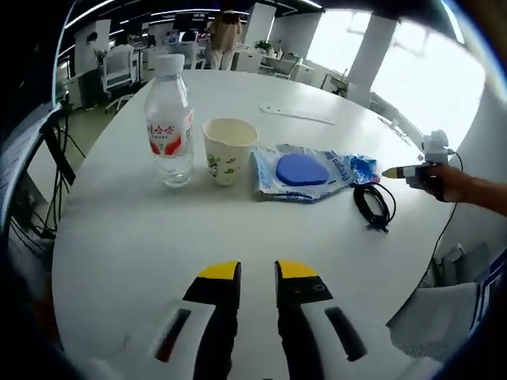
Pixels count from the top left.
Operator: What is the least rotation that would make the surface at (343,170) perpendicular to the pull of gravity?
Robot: 27°
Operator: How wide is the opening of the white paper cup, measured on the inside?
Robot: 6.2 cm
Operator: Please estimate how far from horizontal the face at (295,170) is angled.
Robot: 2°
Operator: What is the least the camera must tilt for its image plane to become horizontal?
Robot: 41°
